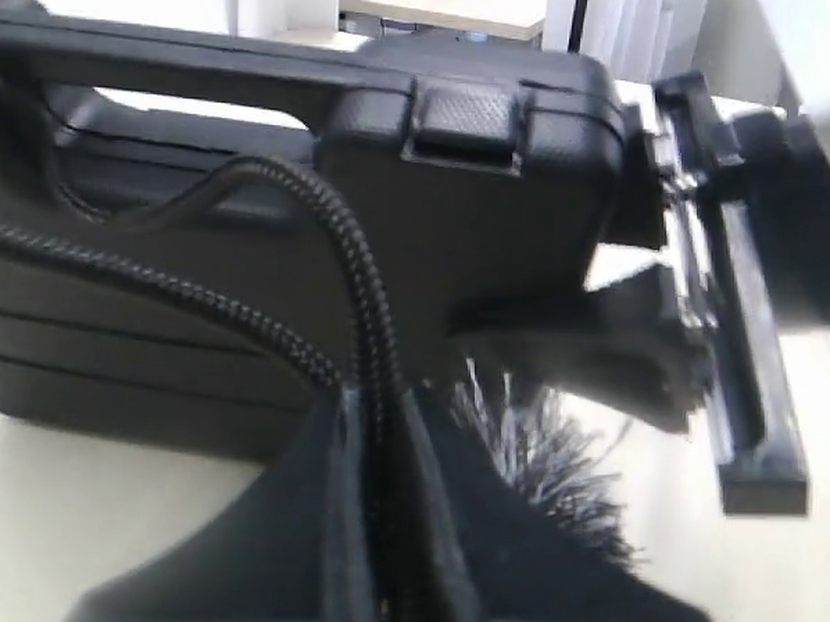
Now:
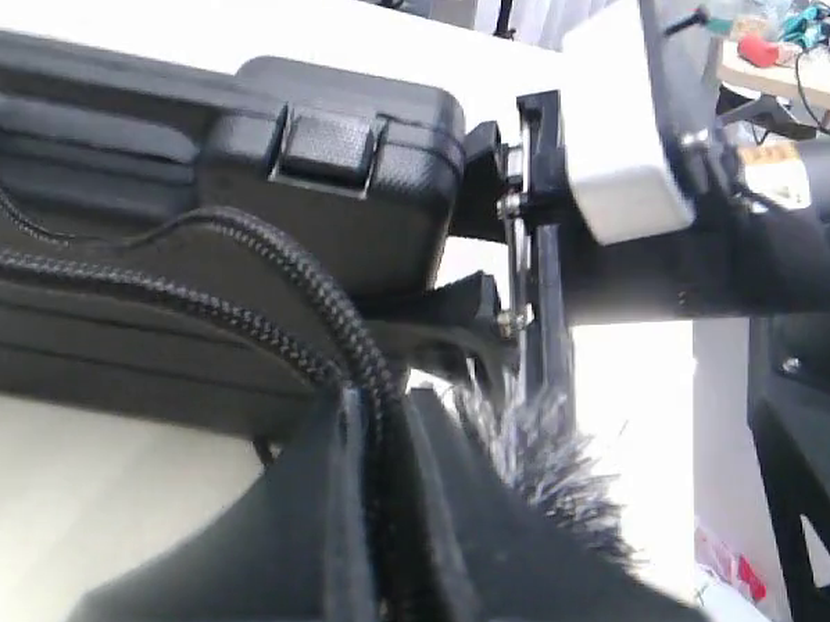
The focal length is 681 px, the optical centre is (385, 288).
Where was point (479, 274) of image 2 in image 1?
[656, 266]
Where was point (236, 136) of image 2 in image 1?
[361, 113]
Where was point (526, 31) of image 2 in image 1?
hidden
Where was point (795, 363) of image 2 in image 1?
out of view
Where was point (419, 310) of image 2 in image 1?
[576, 313]
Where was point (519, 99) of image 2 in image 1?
[654, 84]
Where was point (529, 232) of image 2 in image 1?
[707, 214]
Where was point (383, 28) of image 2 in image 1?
hidden
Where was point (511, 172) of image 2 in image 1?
[661, 162]
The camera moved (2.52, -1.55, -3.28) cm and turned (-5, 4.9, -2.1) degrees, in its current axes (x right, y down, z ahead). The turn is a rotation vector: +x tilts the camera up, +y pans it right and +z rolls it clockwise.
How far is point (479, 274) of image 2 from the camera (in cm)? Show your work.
Same point in image 1: (656, 266)
Lens distortion: small
With the camera's turn undone = (656, 266) rotated by (5, -4.9, 2.1) degrees = (594, 216)
Shift in x = 594 - 479 = 115 px
Pixels from centre = 594 - 385 = 209 px
Depth = (focal length * move right - pixels from centre * move ahead) / shift = (681 * 2.52 - 209 * (-3.28)) / 115 = (1716.12 - (-685.52)) / 115 = 2401.64 / 115 = 20.9 cm
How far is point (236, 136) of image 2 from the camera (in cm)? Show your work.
Same point in image 1: (361, 113)
Lens distortion: small
With the camera's turn undone = (361, 113) rotated by (5, -4.9, 2.1) degrees = (309, 45)
Shift in y = 45 - 136 = -91 px
Pixels from centre = 45 - 288 = -243 px
Depth = (focal length * move down - pixels from centre * move ahead) / shift = (681 * (-1.55) - (-243) * (-3.28)) / (-91) = (-1055.55 - 797.04) / (-91) = -1852.59 / (-91) = 20.4 cm
